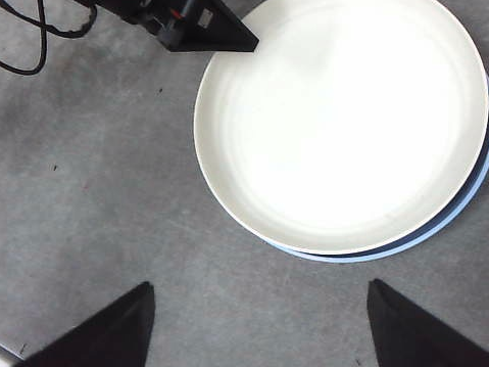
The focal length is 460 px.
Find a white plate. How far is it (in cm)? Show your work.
Location: (339, 110)
Edge pixels: (205, 179), (482, 60)
Size in the image = √((482 - 205)² + (179 - 60)²) = 301 px
Physical size ≈ 20.8 cm
Distance from the camera = focal length × physical size / size in the image = 460 × 20.8 / 301 = 31.8 cm
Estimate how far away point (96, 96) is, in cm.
44.2
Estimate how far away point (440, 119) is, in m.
0.325
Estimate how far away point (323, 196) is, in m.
0.334
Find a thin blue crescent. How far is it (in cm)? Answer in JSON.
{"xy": [479, 179], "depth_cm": 29.7}
